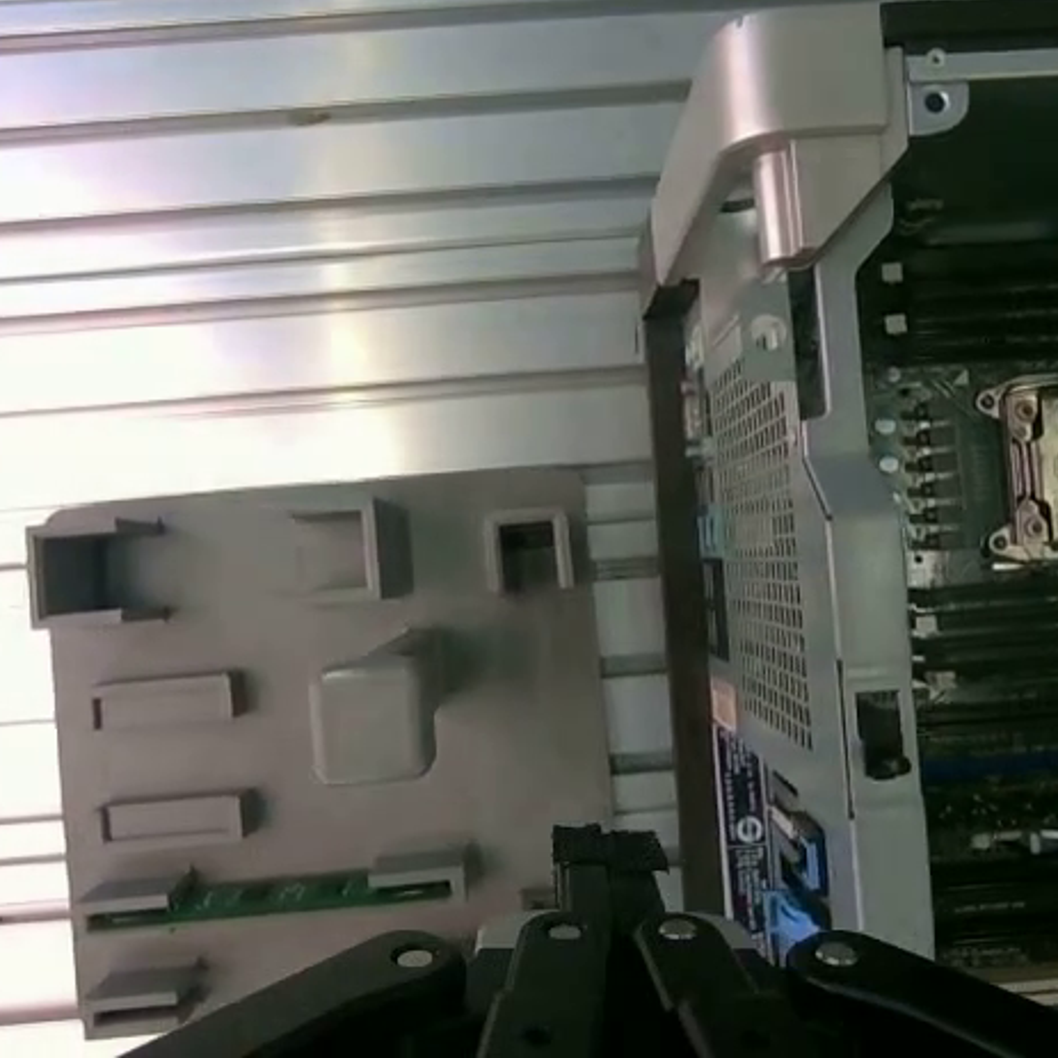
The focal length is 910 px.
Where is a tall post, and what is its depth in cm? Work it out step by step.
Location: (375, 718)
Opposite edges: (367, 660), (376, 783)
Apparent size = sqrt((376 - 367)**2 + (783 - 660)**2) = 123 px
Real size ~ 3.0 cm
Depth = focal length * real size / apparent size = 910 * 3.0 / 123 = 22.2 cm
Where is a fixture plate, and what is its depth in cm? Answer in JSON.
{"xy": [277, 624], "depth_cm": 35.8}
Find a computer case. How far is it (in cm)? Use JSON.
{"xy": [778, 122], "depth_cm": 20.7}
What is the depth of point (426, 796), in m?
0.357
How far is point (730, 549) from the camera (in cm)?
30.6
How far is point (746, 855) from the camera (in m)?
0.350
